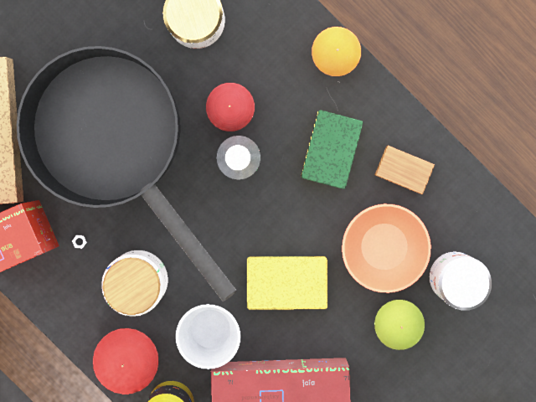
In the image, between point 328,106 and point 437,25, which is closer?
point 328,106

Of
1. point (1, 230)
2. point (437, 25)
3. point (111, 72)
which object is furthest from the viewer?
point (437, 25)

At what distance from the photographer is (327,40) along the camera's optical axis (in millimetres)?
2059

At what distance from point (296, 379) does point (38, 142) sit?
18.02 inches

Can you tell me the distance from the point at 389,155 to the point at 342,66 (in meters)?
0.13

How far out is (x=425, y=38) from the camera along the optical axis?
9.977 feet

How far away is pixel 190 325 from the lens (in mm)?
2111

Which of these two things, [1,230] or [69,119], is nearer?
[1,230]

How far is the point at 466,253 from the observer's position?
212.2 cm

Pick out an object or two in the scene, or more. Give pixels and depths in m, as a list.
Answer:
- bottle [238, 157]: 1.947 m
- jar [134, 283]: 2.008 m

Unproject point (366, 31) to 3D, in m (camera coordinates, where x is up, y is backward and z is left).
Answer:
(0.319, -3.041, -0.185)

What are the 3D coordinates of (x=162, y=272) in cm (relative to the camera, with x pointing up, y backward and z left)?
(-9.1, -204.6, 13.4)

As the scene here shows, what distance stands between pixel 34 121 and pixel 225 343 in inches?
15.08

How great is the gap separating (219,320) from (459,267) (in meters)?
0.33

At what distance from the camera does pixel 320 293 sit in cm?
209.6

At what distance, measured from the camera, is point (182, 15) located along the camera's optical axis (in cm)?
200.3

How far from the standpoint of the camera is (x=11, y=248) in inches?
77.38

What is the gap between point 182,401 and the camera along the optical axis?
200.8 centimetres
